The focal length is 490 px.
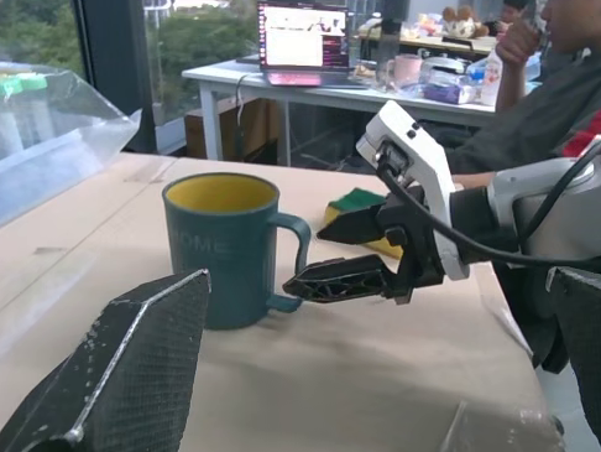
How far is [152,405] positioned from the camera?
7.3cm

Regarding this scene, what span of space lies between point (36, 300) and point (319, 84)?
106.2cm

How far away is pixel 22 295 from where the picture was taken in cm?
38.7

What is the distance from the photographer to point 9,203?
49.5cm

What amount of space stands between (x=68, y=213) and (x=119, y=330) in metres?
0.500

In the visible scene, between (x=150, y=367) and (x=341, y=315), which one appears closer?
(x=150, y=367)

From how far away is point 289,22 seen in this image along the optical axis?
1389 mm

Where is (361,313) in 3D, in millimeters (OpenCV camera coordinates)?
(48, 68, 375)

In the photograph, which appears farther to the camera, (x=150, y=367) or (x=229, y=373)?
(x=229, y=373)

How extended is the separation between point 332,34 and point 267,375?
131.8 centimetres

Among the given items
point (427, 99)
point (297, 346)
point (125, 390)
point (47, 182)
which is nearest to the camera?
point (125, 390)

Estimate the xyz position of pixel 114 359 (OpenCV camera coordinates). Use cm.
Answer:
(-2.4, 1.8, 6.5)

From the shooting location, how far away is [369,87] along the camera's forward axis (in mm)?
1331

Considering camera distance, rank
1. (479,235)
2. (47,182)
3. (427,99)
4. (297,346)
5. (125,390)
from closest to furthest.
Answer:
1. (125,390)
2. (479,235)
3. (297,346)
4. (47,182)
5. (427,99)

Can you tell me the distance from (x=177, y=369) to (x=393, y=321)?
30.2cm

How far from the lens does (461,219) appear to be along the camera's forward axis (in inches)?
10.78

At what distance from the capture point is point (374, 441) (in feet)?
0.868

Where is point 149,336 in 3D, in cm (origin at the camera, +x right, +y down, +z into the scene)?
(-2.3, 1.7, 7.4)

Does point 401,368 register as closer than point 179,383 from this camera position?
No

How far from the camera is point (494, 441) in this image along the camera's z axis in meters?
0.265

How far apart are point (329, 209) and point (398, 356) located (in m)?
0.196

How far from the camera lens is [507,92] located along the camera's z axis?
105.1 cm

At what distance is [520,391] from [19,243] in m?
0.438
